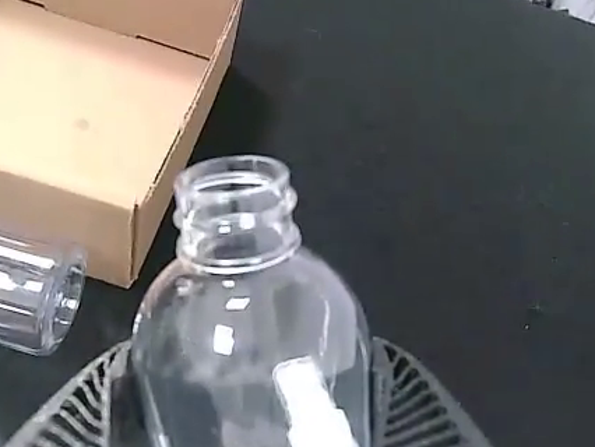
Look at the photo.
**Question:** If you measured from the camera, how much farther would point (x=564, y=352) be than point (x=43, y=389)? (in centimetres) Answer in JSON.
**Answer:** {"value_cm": 5.4}

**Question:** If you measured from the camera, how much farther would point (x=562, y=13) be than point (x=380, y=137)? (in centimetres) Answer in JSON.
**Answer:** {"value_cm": 9.3}

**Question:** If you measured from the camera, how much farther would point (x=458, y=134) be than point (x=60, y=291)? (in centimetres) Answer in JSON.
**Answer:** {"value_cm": 11.7}

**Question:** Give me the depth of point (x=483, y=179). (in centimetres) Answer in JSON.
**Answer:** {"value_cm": 31.4}

